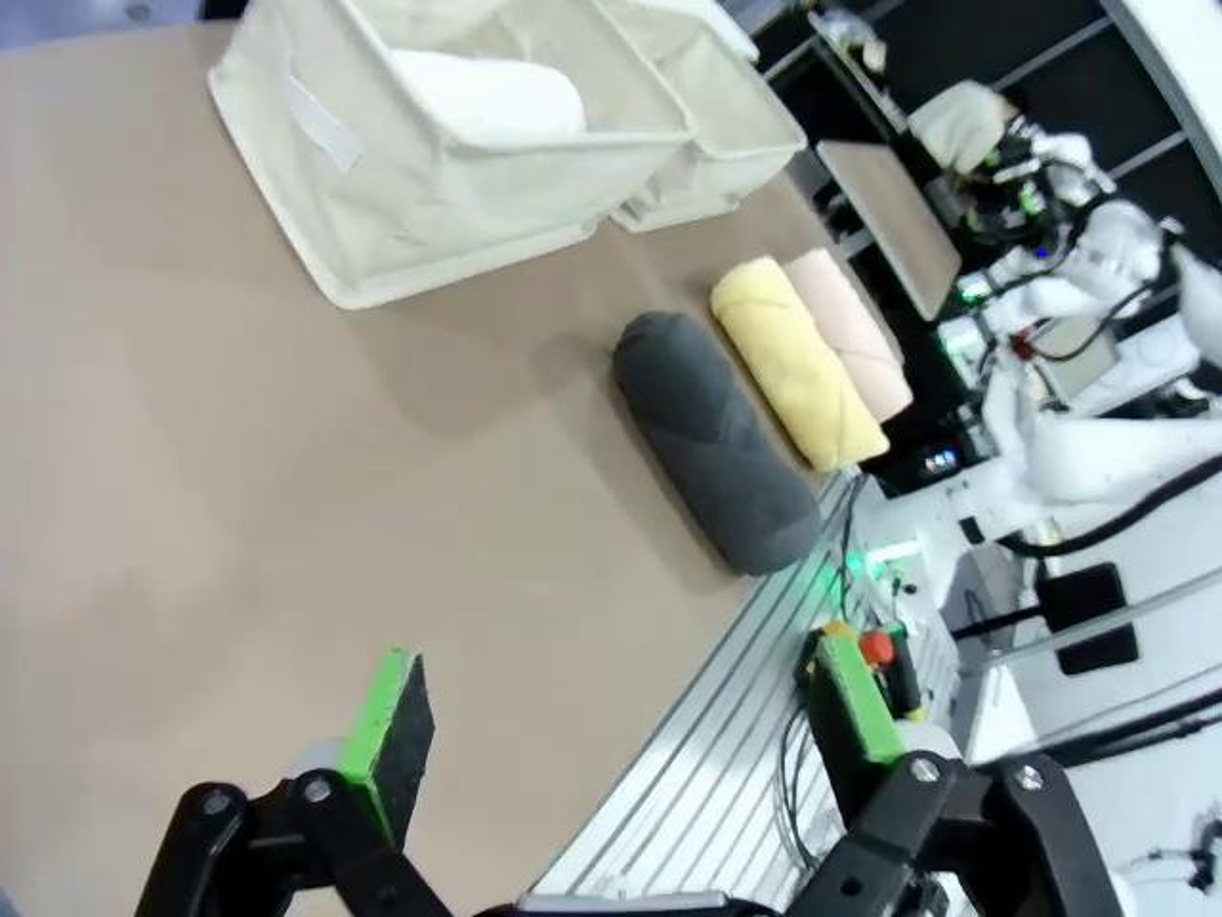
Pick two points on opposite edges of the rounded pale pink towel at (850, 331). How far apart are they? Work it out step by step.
Physical size ~ 20.7 cm
Edges: (803, 256), (900, 410)
Size in the image = sqrt((900 - 803)**2 + (410 - 256)**2) = 182 px
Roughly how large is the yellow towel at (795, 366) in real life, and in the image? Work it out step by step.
Physical size ~ 21.3 cm
Edges: (735, 270), (855, 463)
Size in the image = sqrt((855 - 735)**2 + (463 - 270)**2) = 227 px
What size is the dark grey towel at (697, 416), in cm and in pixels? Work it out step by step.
Physical size ~ 20.3 cm
Edges: (635, 319), (790, 562)
Size in the image = sqrt((790 - 635)**2 + (562 - 319)**2) = 288 px
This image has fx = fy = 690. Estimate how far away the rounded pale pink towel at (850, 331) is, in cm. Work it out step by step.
Distance = focal length * physical size / size in the image = 690 * 20.7 / 182 = 78.5 cm
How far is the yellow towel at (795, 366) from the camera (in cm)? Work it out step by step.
Distance = focal length * physical size / size in the image = 690 * 21.3 / 227 = 64.7 cm
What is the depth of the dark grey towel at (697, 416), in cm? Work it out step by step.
Distance = focal length * physical size / size in the image = 690 * 20.3 / 288 = 48.6 cm
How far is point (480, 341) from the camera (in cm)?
43.8
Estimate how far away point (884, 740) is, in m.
0.103
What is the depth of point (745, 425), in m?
0.479
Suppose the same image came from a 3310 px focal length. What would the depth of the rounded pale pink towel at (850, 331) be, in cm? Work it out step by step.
Distance = focal length * physical size / size in the image = 3310 * 20.7 / 182 = 376.5 cm
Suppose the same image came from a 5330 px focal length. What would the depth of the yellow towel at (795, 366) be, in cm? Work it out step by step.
Distance = focal length * physical size / size in the image = 5330 * 21.3 / 227 = 500.1 cm
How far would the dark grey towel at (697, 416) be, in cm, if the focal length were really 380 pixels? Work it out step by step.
Distance = focal length * physical size / size in the image = 380 * 20.3 / 288 = 26.8 cm
